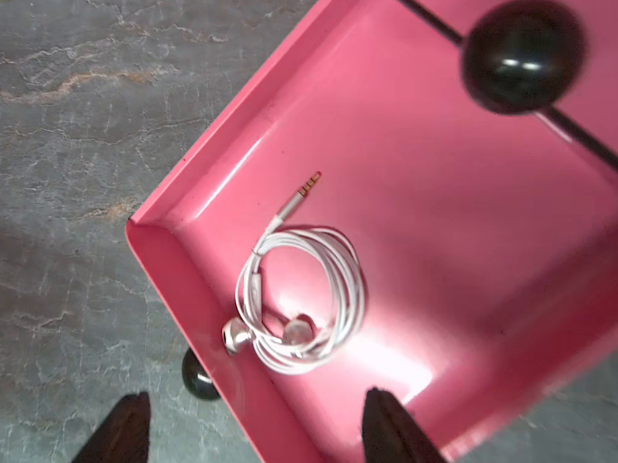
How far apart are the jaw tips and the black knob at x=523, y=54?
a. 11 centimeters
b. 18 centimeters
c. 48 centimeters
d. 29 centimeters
a. 11 centimeters
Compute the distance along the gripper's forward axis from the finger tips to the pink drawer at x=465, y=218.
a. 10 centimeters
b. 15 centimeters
a. 10 centimeters
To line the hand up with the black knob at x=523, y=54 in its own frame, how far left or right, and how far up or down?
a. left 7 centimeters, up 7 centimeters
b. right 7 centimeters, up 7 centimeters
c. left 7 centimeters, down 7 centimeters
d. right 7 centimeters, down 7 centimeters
b. right 7 centimeters, up 7 centimeters
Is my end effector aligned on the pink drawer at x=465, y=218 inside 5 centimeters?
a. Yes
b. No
b. No
